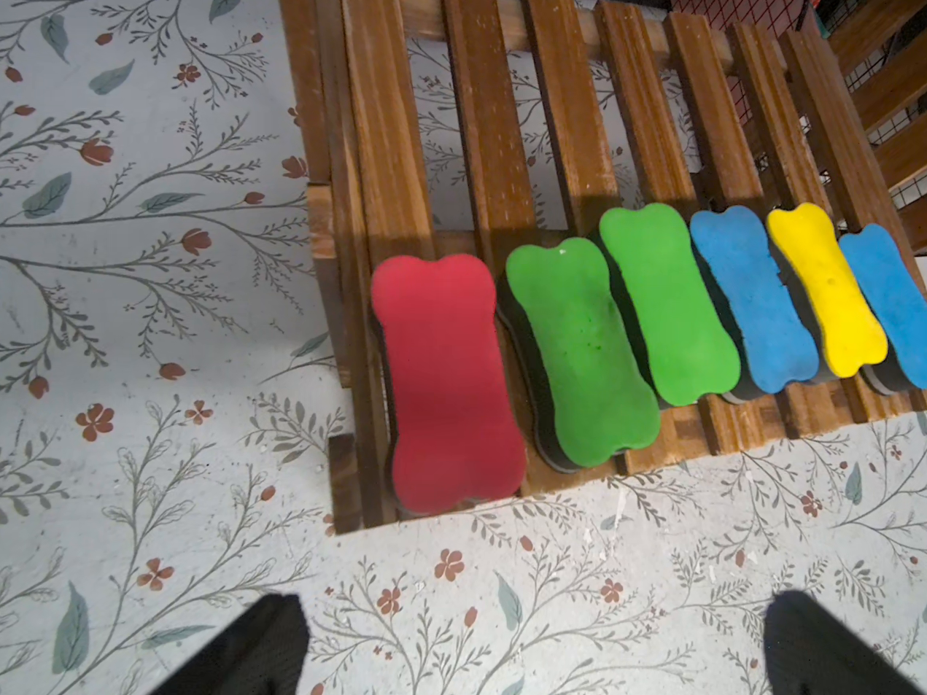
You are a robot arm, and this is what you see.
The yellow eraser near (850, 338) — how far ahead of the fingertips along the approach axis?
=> About 4.4 inches.
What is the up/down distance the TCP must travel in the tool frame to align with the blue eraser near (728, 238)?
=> Up by 1.4 inches.
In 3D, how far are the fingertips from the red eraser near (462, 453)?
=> About 1.8 inches.
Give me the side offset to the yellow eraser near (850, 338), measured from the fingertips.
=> Right by 5.1 inches.
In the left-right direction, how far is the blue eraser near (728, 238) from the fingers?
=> Right by 3.1 inches.
